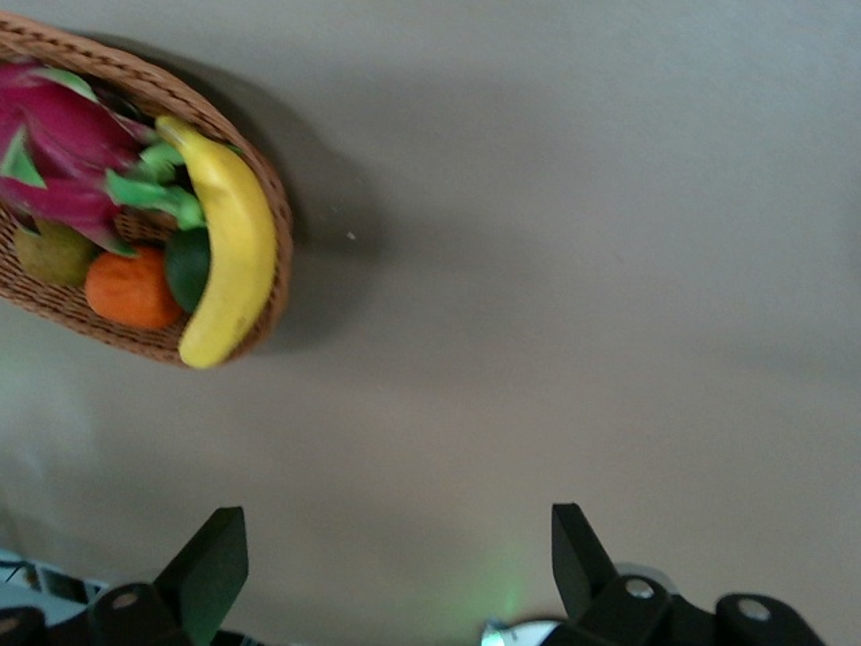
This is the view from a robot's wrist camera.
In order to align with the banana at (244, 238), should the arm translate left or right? left
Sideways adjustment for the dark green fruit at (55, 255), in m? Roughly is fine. left 0.30 m
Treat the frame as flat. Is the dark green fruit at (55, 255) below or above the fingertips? above
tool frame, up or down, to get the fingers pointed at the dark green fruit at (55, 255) up
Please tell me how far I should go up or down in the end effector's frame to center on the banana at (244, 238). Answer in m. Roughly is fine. up 0.09 m
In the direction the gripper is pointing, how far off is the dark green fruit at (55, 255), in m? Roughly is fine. 0.27 m
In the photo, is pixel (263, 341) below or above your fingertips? above
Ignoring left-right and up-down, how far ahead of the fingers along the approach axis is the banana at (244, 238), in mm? 181 mm
